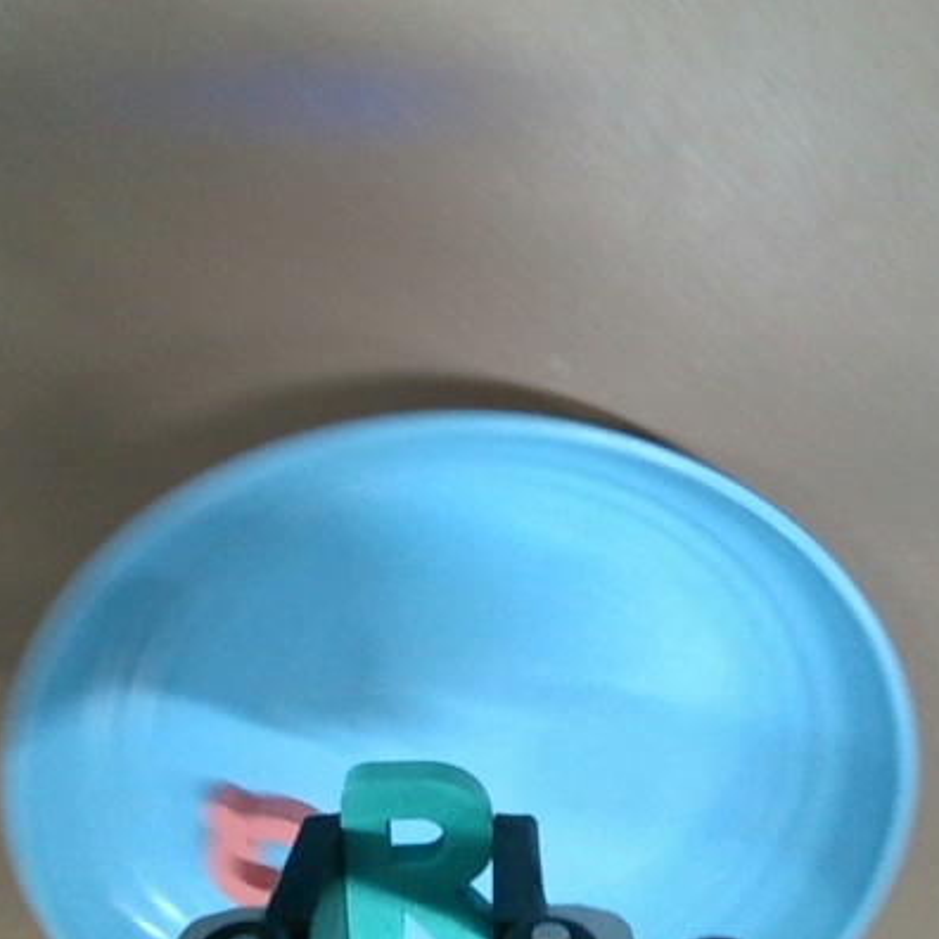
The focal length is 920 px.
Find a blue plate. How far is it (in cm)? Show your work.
Position in the image: (546, 605)
Edge pixels: (16, 688), (907, 700)
Size in the image = √((907 − 16)² + (700 − 688)²) = 891 px
True size ≈ 18.1 cm
Depth = focal length × true size / size in the image = 920 × 18.1 / 891 = 18.7 cm
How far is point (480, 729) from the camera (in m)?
0.21
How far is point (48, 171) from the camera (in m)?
0.16
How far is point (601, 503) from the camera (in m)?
0.19
